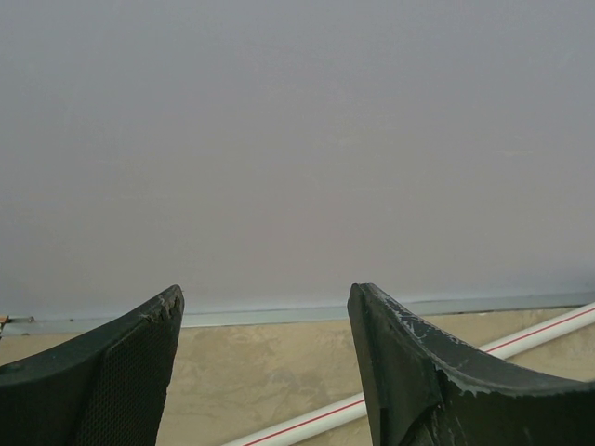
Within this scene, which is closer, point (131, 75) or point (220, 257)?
point (131, 75)

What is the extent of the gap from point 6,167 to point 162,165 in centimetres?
15.8

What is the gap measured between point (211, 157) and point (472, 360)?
1.227 feet

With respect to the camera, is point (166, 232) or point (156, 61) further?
point (166, 232)

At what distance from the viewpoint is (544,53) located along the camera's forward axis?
36.5 centimetres

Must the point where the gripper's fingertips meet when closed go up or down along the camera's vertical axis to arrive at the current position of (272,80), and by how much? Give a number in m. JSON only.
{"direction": "up", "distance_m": 0.157}

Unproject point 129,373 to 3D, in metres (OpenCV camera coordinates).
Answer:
(-0.041, 0.036, 0.095)

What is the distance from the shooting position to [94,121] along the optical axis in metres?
0.38

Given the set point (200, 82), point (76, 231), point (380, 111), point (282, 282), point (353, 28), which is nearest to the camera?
point (353, 28)

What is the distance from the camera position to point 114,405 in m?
0.09

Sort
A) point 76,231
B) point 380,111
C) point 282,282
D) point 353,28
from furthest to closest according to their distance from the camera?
point 282,282, point 76,231, point 380,111, point 353,28

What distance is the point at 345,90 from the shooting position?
37.8 centimetres

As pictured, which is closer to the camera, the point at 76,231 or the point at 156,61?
the point at 156,61

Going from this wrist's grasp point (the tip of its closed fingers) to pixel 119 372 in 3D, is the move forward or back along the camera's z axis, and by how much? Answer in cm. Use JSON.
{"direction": "back", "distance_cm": 5.8}

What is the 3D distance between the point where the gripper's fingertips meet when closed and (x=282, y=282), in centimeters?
42.3

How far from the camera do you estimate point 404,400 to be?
0.309ft

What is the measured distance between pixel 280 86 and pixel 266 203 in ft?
0.47

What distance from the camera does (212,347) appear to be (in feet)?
1.79

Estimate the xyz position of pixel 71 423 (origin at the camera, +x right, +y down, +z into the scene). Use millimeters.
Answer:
(-40, 36, 70)

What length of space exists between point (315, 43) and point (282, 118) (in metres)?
0.08

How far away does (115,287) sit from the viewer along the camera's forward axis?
54.8 centimetres

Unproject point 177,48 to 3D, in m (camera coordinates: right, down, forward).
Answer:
(-0.103, -0.149, 0.340)

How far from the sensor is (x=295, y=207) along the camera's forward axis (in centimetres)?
47.5

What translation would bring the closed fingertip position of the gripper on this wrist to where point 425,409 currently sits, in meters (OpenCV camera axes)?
(0.035, 0.011, -0.067)

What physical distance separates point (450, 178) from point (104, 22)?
37.9cm

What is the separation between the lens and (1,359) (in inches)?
20.86

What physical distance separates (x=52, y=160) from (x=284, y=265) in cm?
29.6
